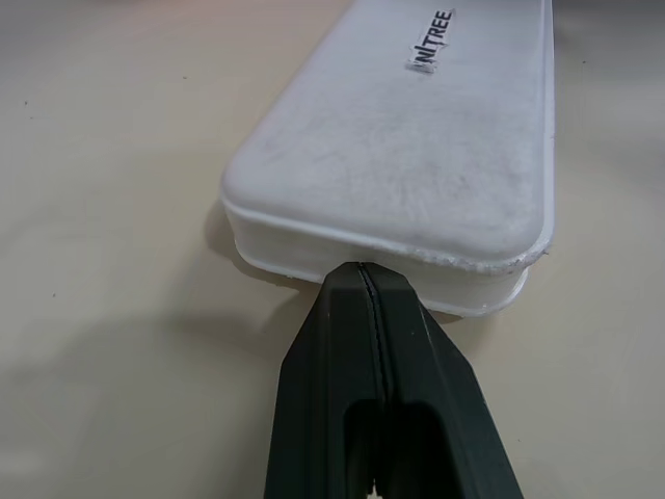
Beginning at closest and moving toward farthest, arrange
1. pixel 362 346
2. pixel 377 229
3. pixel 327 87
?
pixel 362 346 < pixel 377 229 < pixel 327 87

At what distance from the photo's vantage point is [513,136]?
0.110 m

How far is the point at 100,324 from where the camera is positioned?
12.0 cm

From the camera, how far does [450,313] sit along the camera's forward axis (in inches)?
4.08

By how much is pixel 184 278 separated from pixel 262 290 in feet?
0.086

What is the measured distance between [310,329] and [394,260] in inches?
1.17

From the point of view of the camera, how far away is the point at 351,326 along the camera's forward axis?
0.218 feet

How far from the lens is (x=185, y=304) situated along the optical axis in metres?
0.123

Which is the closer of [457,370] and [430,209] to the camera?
[457,370]

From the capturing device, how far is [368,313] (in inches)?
2.74

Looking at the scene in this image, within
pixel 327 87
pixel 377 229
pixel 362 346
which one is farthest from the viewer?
pixel 327 87

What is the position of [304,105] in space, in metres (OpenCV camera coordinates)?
(-0.008, -0.043, 0.121)

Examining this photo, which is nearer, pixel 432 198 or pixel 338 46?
pixel 432 198

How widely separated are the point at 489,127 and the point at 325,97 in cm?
4.8

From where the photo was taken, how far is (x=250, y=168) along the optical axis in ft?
0.341

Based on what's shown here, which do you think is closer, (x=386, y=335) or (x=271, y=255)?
(x=386, y=335)

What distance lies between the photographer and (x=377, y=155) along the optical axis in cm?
10.6

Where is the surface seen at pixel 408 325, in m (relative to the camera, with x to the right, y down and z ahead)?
(0.012, 0.012, 0.067)

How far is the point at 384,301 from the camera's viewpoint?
0.071 meters

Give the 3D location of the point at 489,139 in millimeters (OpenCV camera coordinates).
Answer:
(42, -30, 110)

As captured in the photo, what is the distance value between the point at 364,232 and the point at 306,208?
15 millimetres

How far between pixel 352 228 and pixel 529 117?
0.066 m

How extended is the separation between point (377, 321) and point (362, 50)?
110mm
